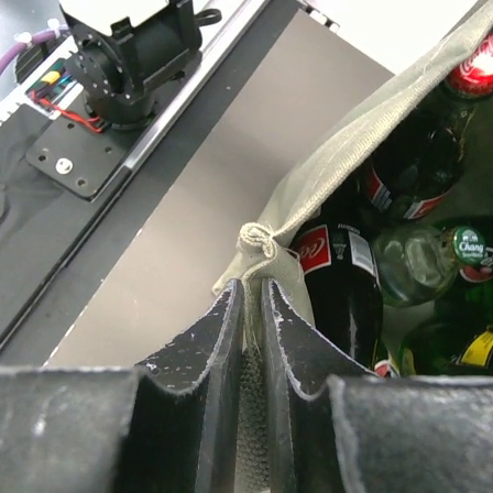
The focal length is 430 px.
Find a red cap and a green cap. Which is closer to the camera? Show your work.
Red cap: at (479, 75), depth ~ 18.5 cm
Green cap: at (467, 240), depth ~ 28.2 cm
Comparison: 18.5 < 28.2
Closer: red cap
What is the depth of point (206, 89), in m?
0.459
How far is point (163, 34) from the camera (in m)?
0.301
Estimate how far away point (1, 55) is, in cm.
40.6
